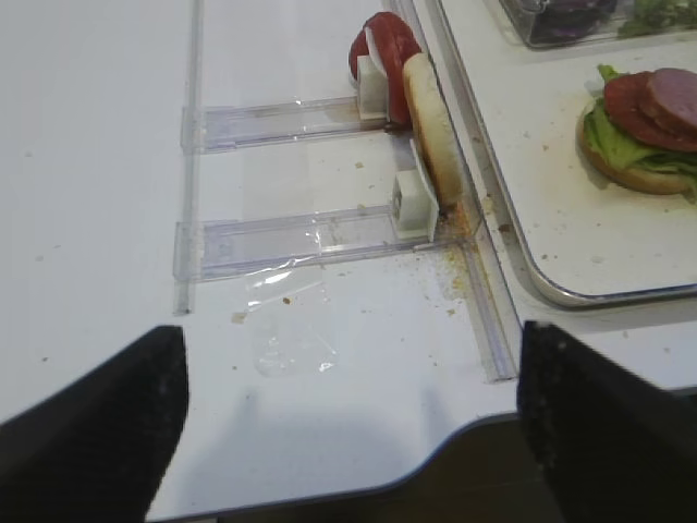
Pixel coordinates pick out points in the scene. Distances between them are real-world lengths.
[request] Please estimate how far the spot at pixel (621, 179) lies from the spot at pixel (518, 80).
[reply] 0.106 meters
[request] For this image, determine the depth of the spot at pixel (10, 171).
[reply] 0.359 meters
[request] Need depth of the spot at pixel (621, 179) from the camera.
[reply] 0.323 meters
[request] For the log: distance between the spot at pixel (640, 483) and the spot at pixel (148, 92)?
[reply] 0.400 meters
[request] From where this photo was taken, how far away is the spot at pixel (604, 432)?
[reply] 0.086 meters
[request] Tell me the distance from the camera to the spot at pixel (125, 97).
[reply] 0.395 meters
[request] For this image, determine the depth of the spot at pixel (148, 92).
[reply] 0.398 meters
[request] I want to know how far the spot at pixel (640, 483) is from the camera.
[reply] 0.076 meters
